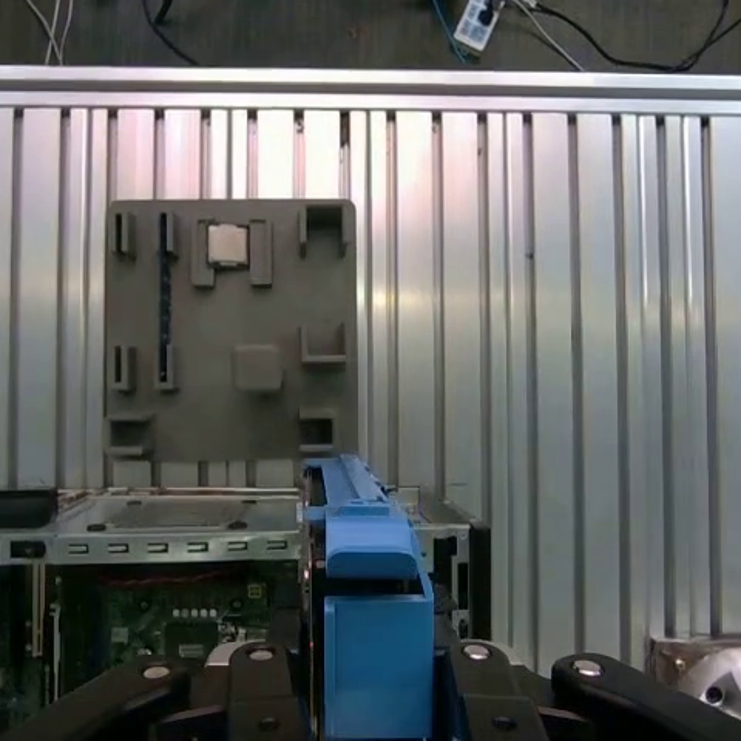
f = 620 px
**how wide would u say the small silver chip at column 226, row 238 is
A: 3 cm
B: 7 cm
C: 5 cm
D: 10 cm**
A

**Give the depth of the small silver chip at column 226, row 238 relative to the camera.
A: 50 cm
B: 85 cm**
A

